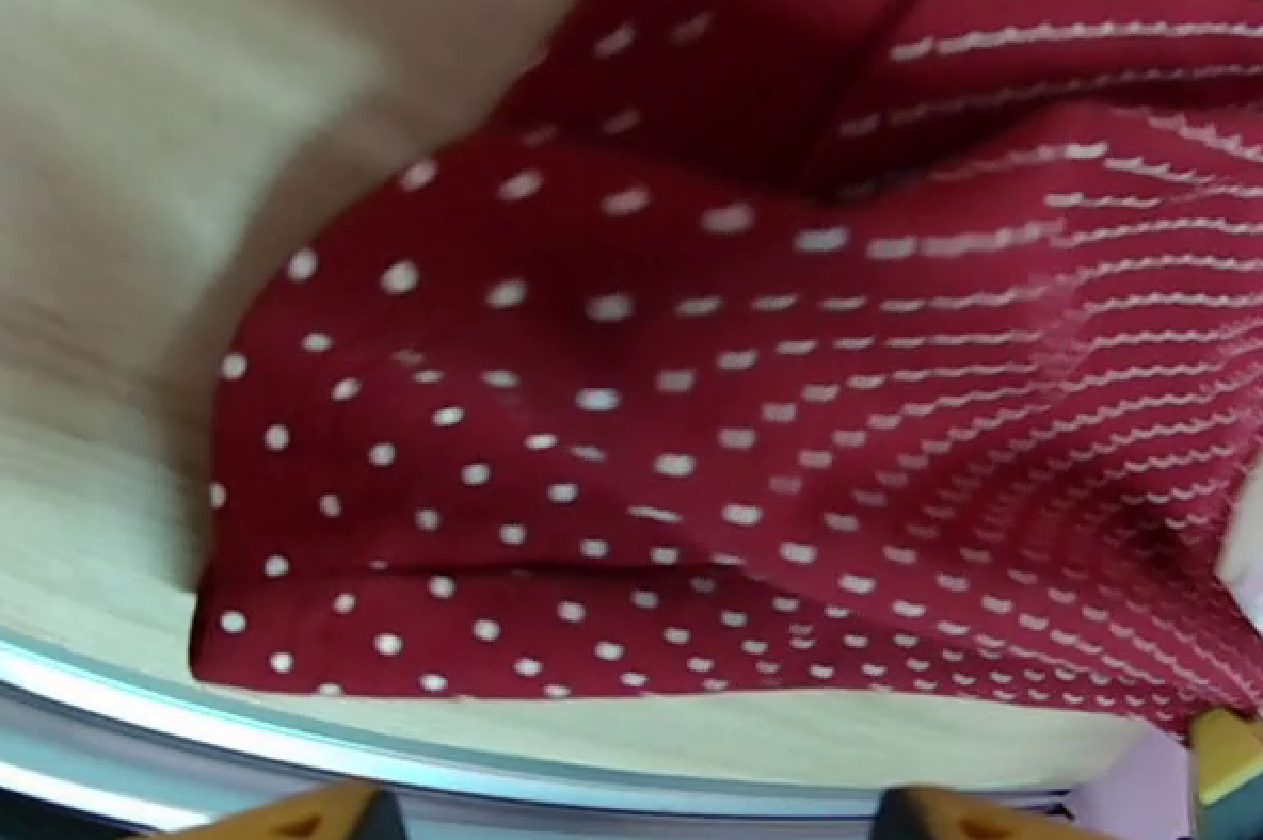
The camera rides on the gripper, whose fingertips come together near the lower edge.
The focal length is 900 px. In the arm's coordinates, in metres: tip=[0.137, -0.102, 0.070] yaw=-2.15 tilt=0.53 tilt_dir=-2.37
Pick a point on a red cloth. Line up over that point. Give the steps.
Red cloth: at (788, 365)
Going straight down, the gripper lands at: (447, 516)
Error right in the picture: about 0.050 m
Error up in the picture: about 0.021 m
Picture right, in the arm's axes = (cos(yaw), sin(yaw)) = (cos(-2.15), sin(-2.15)) = (-0.547, -0.837)
Picture up, in the arm's axes = (-sin(yaw), cos(yaw)) = (0.837, -0.547)
Move = error right * picture right + error up * picture up = 0.050 * (-0.547, -0.837) + 0.021 * (0.837, -0.547) = (-0.010, -0.053) m
Target = tip + move = (0.137, -0.102) + (-0.010, -0.053) = (0.127, -0.155) m
Length of the move = sqrt((-0.010)^2 + (-0.053)^2) = 0.054 m
Lined up to begin with (within 0.02 m)? 0.054 >= 0.02, so no
